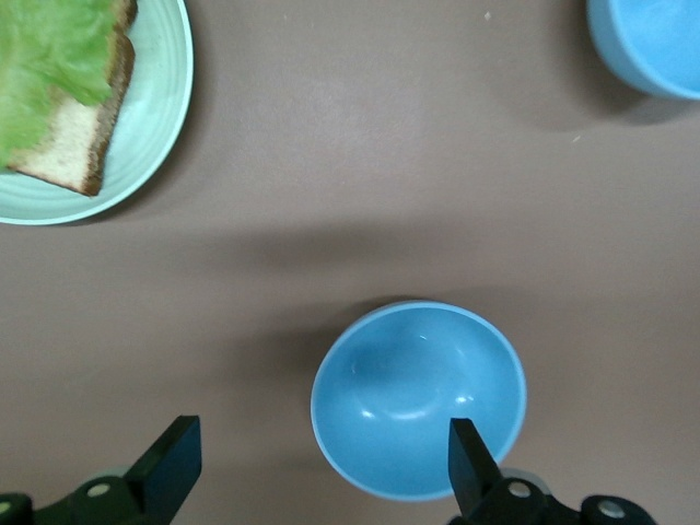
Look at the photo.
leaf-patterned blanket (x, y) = No leaf-patterned blanket in view.
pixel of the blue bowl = (419, 398)
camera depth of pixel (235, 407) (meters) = 0.308
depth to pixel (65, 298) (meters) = 0.284
